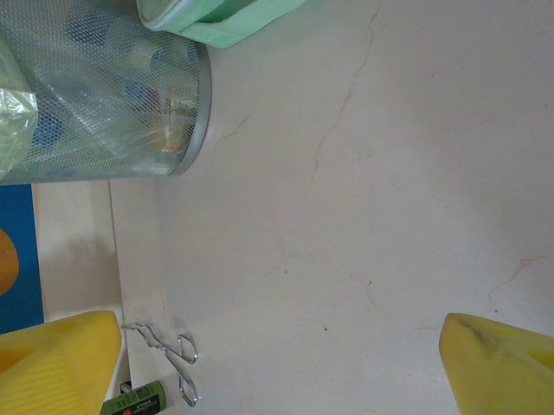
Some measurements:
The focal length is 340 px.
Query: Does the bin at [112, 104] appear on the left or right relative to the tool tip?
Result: Left.
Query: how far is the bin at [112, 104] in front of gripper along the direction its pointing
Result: About 26.7 cm.
